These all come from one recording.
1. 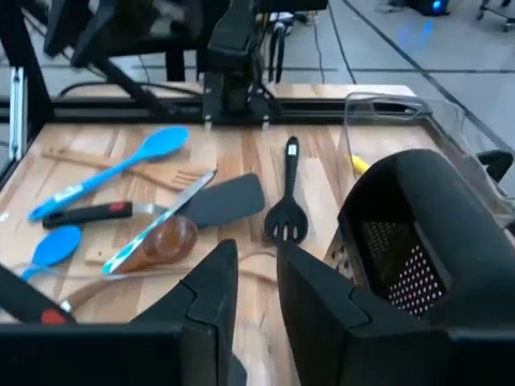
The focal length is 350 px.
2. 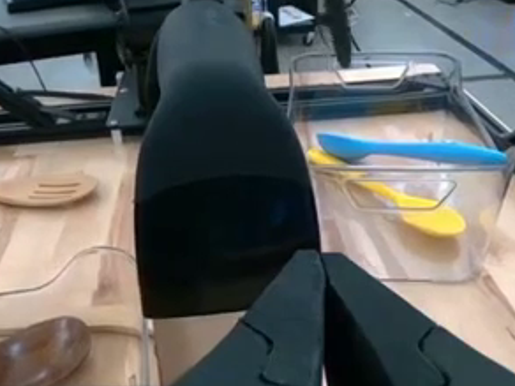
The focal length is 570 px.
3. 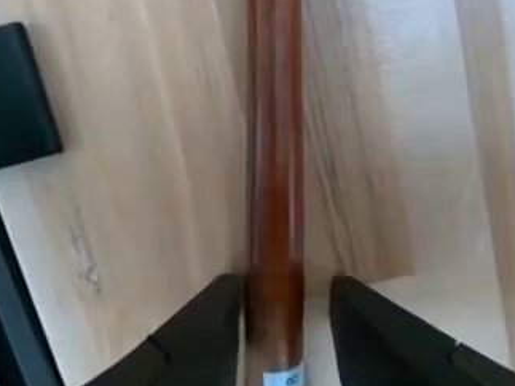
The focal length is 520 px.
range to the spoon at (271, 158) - 85 mm
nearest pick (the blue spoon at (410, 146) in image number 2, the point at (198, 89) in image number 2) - the point at (198, 89) in image number 2
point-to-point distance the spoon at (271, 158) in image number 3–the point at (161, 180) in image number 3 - 19 mm
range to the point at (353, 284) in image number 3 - 96 mm
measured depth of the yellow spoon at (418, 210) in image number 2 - 426 mm
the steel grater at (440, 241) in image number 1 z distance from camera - 160 mm
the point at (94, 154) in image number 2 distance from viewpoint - 657 mm
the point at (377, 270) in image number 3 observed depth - 96 mm
